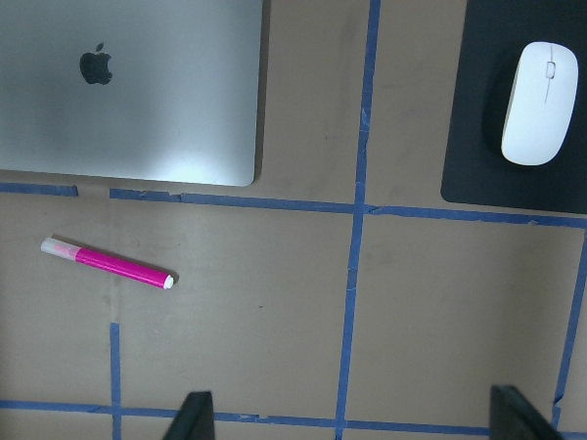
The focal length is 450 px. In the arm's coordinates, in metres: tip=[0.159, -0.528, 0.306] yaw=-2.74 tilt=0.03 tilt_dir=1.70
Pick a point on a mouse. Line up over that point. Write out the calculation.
Mouse: pixel (540, 103)
Where the gripper would land: (330, 254)
Offset right in the image ≈ 0.195 m
Offset up in the image ≈ 0.144 m
Image right, in the arm's axes = (cos(yaw), sin(yaw)) = (cos(-2.74), sin(-2.74)) = (-0.920, -0.391)
Image up, in the arm's axes = (-sin(yaw), cos(yaw)) = (0.391, -0.920)
Move = offset right × image right + offset up × image up = 0.195 × (-0.920, -0.391) + 0.144 × (0.391, -0.920) = (-0.123, -0.209) m
New position = tip + move = (0.159, -0.528) + (-0.123, -0.209) = (0.036, -0.737) m
Length of the move = √((-0.123)² + (-0.209)²) = 0.243 m
Already lined up (within 0.02 m)? 0.243 ≥ 0.02, so no
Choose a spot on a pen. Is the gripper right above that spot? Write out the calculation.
Pen: pixel (109, 262)
Where the gripper would land: (330, 254)
Offset right in the image ≈ -0.223 m
Offset up in the image ≈ -0.003 m
Image right, in the arm's axes = (cos(yaw), sin(yaw)) = (cos(-2.74), sin(-2.74)) = (-0.920, -0.391)
Image up, in the arm's axes = (-sin(yaw), cos(yaw)) = (0.391, -0.920)
Move = offset right × image right + offset up × image up = -0.223 × (-0.920, -0.391) + (-0.003) × (0.391, -0.920) = (0.204, 0.090) m
New position = tip + move = (0.159, -0.528) + (0.204, 0.090) = (0.363, -0.438) m
Length of the move = √(0.204² + 0.090²) = 0.223 m
Lined up (within 0.02 m)? 0.223 ≥ 0.02, so no
